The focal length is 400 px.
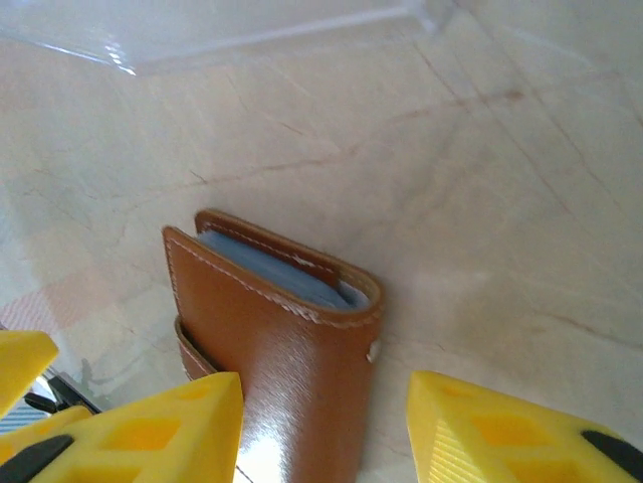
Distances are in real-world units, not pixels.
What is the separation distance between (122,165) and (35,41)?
6.2 cm

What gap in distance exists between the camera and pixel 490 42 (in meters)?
0.067

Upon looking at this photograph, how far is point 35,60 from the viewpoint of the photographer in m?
0.167

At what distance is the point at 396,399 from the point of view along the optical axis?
0.121 meters

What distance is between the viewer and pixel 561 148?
2.66 inches

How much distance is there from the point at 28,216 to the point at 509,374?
299 mm

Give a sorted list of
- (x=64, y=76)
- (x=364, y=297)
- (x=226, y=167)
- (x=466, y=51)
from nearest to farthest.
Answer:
(x=466, y=51) < (x=364, y=297) < (x=226, y=167) < (x=64, y=76)

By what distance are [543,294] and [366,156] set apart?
4.8 centimetres

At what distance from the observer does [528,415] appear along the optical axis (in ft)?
0.223

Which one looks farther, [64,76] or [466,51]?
[64,76]

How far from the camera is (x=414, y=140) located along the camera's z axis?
3.25 inches

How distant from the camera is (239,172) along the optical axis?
119 millimetres

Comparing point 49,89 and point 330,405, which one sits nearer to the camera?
point 330,405

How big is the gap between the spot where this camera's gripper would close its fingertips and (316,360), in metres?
0.008

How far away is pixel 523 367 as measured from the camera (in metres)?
0.090

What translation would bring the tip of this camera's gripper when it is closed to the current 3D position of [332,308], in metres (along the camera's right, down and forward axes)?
(0.002, -0.020, 0.000)

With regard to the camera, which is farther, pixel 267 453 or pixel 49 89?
pixel 49 89

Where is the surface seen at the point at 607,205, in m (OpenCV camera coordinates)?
(0.050, -0.006, 0.067)

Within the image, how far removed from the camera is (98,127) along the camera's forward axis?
0.519 feet

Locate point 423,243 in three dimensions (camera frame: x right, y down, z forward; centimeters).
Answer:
(2.5, 0.0, 9.2)

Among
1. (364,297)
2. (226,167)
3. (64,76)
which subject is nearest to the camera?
(364,297)

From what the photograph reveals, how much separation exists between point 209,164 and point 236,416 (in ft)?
0.250

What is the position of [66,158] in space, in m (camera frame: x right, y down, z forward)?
(-0.121, -0.041, 0.189)

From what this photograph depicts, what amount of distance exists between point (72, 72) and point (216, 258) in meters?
0.106

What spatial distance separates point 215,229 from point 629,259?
0.110m

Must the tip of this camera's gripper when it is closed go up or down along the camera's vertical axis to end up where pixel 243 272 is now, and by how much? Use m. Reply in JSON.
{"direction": "up", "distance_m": 0.027}

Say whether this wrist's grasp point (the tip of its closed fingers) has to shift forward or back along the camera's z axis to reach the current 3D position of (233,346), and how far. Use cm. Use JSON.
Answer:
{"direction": "forward", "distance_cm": 2.8}
